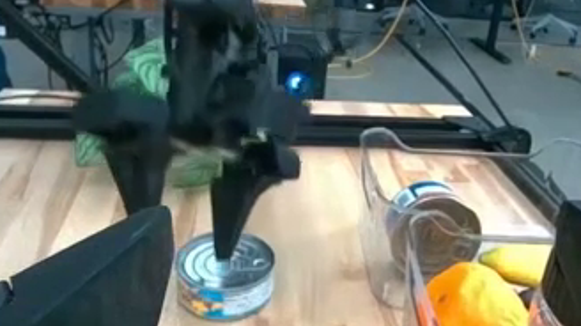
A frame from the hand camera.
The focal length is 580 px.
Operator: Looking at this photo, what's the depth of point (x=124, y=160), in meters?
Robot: Approximately 0.395 m
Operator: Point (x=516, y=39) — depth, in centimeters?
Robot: Approximately 476.6 cm
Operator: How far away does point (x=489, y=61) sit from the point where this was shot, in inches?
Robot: Approximately 171.5 in
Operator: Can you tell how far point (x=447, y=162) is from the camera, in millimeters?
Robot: Approximately 781 mm
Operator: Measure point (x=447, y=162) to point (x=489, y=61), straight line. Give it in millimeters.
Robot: Approximately 3896 mm
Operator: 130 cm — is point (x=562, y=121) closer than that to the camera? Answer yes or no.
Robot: No
